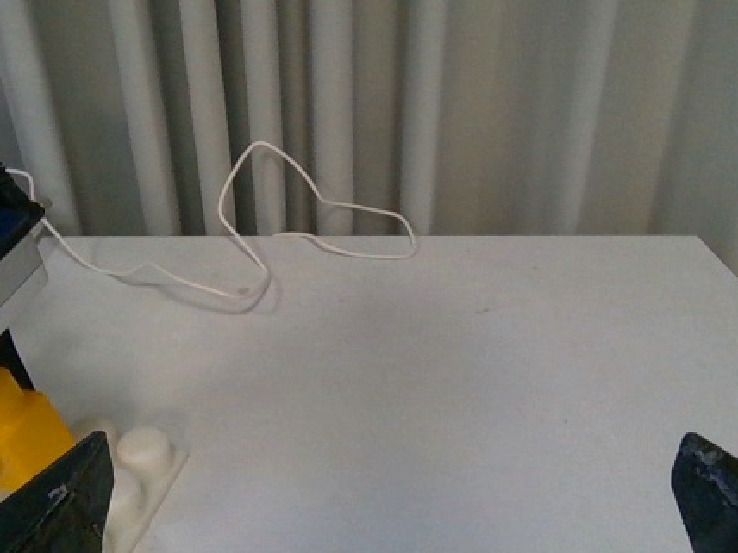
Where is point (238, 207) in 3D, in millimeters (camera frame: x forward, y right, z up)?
(615, -118, 62)

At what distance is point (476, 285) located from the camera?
53.4cm

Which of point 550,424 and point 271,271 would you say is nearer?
point 550,424

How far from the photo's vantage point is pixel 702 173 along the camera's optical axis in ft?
2.06

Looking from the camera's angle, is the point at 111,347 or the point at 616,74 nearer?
the point at 111,347

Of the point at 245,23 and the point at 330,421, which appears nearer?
the point at 330,421

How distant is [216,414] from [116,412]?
0.199 ft

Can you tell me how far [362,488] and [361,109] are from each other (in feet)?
1.13

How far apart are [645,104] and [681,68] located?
3.7 centimetres

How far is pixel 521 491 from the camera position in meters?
0.35

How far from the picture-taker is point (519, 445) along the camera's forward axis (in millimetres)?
384

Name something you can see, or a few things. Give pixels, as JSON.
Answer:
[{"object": "white cable", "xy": [304, 236]}]

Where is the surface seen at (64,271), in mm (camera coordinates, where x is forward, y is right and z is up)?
(542, -247, 4)

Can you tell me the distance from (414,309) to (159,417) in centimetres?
19.8

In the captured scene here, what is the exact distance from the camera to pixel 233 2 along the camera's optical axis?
544 mm

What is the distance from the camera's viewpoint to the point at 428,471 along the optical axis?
36.5cm

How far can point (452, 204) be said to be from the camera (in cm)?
63.4

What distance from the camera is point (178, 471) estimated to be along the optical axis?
0.36 meters
